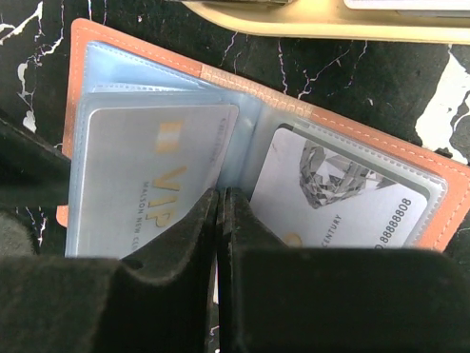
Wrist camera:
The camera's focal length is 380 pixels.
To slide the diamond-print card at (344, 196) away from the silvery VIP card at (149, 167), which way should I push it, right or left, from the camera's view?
Right
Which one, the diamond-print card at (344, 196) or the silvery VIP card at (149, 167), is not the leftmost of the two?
The diamond-print card
